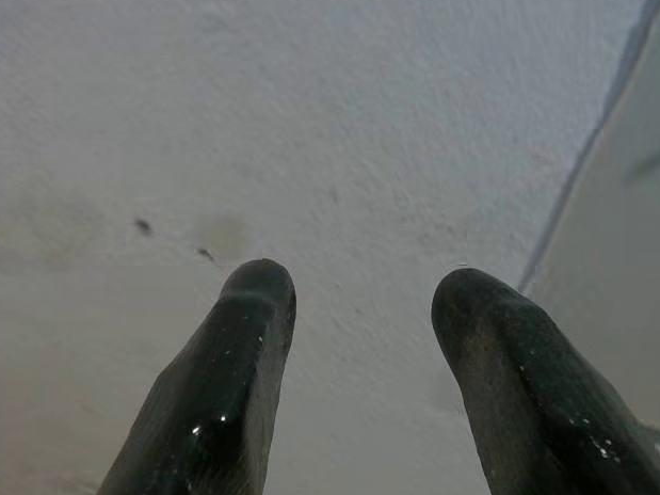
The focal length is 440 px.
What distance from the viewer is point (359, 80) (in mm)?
179

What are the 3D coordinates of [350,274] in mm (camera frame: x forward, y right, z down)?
(209, 10, 13)

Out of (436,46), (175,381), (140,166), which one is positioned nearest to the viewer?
(175,381)

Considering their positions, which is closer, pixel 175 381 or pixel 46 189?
pixel 175 381

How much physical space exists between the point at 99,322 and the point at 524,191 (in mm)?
241

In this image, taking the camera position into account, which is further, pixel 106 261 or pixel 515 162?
pixel 106 261

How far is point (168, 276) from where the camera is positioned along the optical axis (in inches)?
9.19

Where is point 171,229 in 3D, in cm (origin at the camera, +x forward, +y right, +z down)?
(22.3, -8.1, -0.9)

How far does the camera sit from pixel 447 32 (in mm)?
168

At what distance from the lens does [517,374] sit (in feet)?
0.212

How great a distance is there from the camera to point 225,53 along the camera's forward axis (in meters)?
0.186

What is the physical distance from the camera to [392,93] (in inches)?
7.00

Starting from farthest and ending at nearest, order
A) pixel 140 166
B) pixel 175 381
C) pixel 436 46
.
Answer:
pixel 140 166 > pixel 436 46 > pixel 175 381

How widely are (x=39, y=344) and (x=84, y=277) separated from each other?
2.63 inches

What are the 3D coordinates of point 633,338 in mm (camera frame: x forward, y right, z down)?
(197, 140, 42)

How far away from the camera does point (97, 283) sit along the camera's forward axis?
0.247 meters

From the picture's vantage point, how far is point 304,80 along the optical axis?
0.603 ft

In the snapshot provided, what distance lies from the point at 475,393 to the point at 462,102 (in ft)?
0.425

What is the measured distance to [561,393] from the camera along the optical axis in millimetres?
60

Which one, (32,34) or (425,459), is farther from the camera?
(425,459)

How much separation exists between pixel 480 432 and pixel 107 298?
23.0 centimetres

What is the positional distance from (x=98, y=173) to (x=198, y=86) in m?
0.073

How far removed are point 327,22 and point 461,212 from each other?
9.7 centimetres
